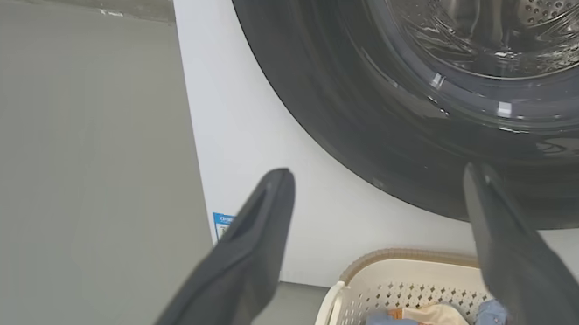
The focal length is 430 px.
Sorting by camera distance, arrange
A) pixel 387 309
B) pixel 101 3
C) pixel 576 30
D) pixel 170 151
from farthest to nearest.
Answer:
pixel 101 3 > pixel 170 151 > pixel 387 309 > pixel 576 30

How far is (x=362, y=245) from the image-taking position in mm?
515

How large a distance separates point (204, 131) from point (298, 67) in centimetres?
14.3

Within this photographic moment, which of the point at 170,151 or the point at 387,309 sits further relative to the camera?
the point at 170,151

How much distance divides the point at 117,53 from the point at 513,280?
1187 mm

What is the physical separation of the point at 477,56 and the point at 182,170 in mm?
571

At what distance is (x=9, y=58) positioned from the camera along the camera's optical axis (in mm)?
1100

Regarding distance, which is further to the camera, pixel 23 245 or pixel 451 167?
pixel 23 245

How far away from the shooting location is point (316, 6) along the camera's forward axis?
12.57 inches

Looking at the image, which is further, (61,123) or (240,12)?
(61,123)

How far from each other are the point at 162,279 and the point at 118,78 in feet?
1.854

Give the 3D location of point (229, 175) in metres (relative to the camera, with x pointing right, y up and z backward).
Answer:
(-0.061, -0.012, -0.485)

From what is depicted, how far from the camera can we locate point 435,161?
0.379 meters

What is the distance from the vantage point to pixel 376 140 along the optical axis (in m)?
0.377

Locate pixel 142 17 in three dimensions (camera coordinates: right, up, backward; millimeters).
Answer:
(-412, 409, -1280)

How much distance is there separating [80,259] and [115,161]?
203mm

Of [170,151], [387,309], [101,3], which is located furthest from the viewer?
[101,3]

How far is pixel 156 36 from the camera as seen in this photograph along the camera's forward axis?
1208mm

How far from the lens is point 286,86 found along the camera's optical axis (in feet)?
1.175

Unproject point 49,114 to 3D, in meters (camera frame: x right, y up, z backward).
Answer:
(-0.453, 0.098, -0.930)

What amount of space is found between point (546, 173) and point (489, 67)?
0.357 ft

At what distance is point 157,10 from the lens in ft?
4.092

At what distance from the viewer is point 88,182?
785 mm
